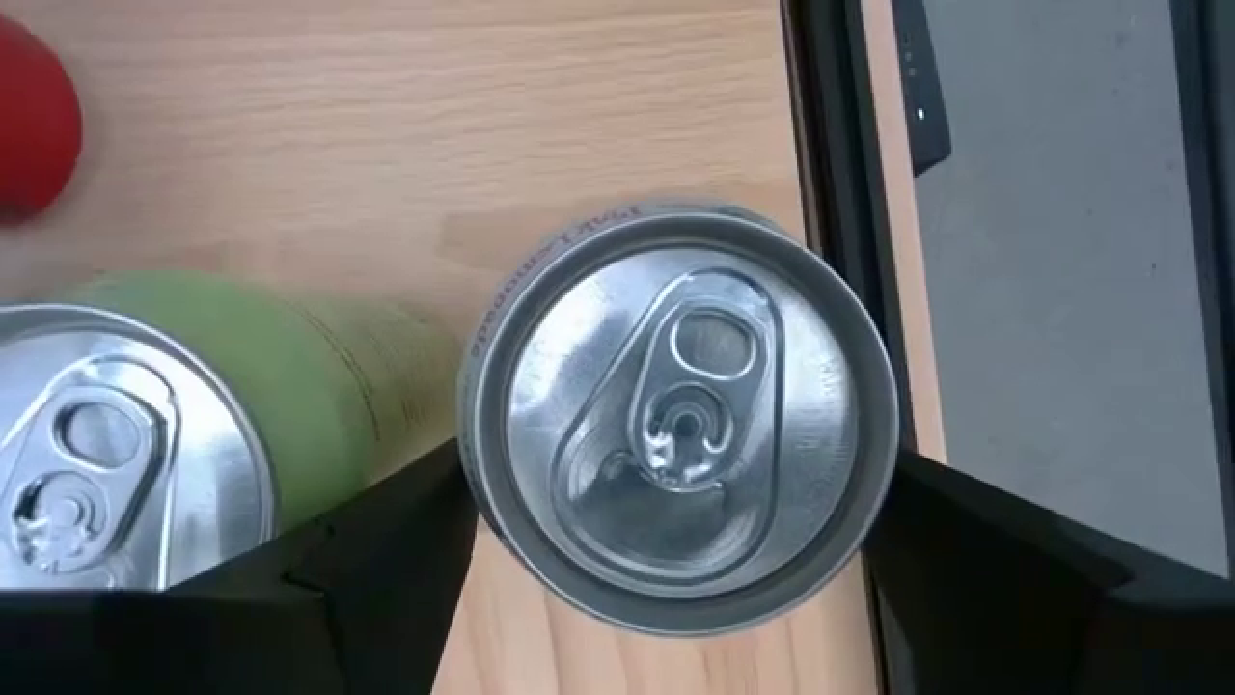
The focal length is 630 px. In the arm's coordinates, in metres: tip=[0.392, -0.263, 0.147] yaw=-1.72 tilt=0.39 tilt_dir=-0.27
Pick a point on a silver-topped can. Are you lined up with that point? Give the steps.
Silver-topped can: pixel (676, 444)
Spot straight below the gripper: (673, 459)
Offset right in the picture ≈ -0.003 m
Offset up in the picture ≈ 0.005 m
Picture right, in the arm's axes = (cos(yaw), sin(yaw)) = (cos(-1.72), sin(-1.72)) = (-0.149, -0.989)
Picture up, in the arm's axes = (-sin(yaw), cos(yaw)) = (0.989, -0.149)
Move = offset right × picture right + offset up × picture up = -0.003 × (-0.149, -0.989) + 0.005 × (0.989, -0.149) = (0.005, 0.002) m
Target = tip + move = (0.392, -0.263) + (0.005, 0.002) = (0.397, -0.261) m
Distance to move = √(0.005² + 0.002²) = 0.005 m
Lined up (within 0.02 m)? 0.005 < 0.02, so yes
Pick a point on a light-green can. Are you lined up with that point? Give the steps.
Light-green can: pixel (292, 377)
Spot straight below the gripper: (673, 459)
Offset right in the picture ≈ -0.058 m
Offset up in the picture ≈ 0.014 m
Picture right, in the arm's axes = (cos(yaw), sin(yaw)) = (cos(-1.72), sin(-1.72)) = (-0.149, -0.989)
Picture up, in the arm's axes = (-sin(yaw), cos(yaw)) = (0.989, -0.149)
Move = offset right × picture right + offset up × picture up = -0.058 × (-0.149, -0.989) + 0.014 × (0.989, -0.149) = (0.022, 0.055) m
Target = tip + move = (0.392, -0.263) + (0.022, 0.055) = (0.414, -0.208) m
Distance to move = √(0.022² + 0.055²) = 0.059 m
Lined up (within 0.02 m)? 0.059 ≥ 0.02, so no
